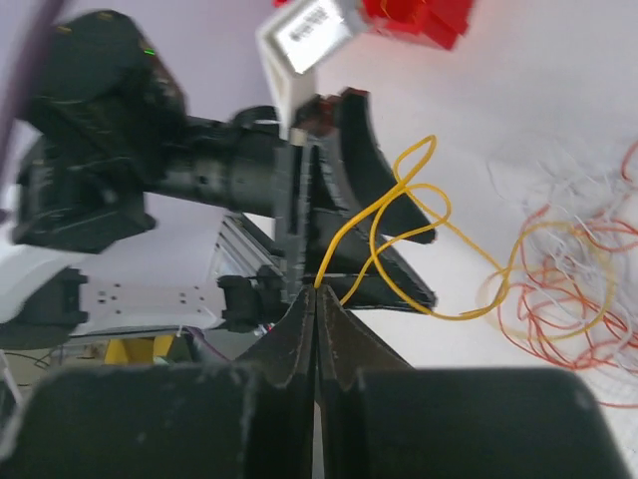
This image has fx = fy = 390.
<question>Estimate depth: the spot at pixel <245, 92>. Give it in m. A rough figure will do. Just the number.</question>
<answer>0.81</answer>
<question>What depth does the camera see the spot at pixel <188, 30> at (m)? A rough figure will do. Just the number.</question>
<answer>0.70</answer>
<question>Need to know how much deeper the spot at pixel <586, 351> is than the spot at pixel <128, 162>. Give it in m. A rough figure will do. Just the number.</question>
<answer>0.13</answer>
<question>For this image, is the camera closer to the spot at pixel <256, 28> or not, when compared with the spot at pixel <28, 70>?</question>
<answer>no</answer>
